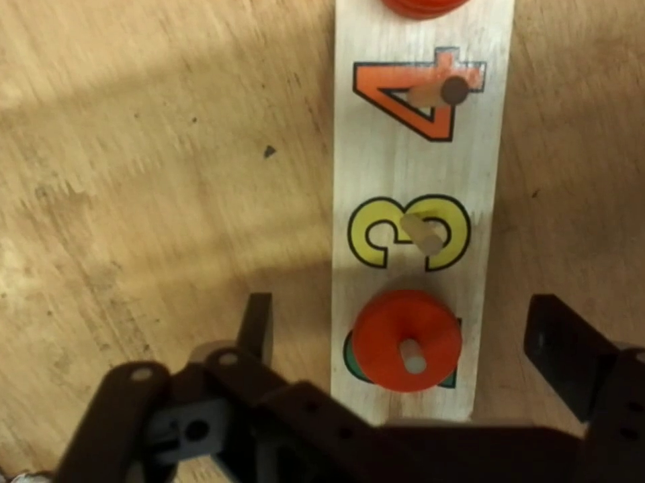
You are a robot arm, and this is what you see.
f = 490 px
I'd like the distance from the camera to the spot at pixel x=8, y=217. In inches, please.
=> about 7.1in
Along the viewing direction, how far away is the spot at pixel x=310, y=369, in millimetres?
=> about 194mm
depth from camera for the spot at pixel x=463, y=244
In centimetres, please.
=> about 17.7cm
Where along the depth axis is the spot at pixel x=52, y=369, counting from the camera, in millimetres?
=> about 195mm
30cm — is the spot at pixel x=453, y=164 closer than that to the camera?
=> yep
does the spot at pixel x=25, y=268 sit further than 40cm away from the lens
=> nope
